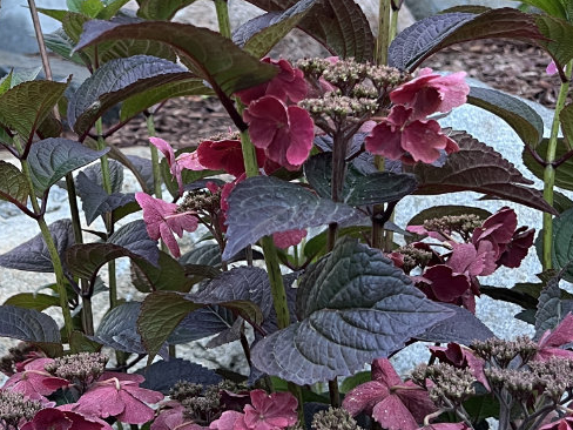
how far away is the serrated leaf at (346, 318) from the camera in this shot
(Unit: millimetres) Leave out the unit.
752
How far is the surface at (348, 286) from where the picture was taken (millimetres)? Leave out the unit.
764
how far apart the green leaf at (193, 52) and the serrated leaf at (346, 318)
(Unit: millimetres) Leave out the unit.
169
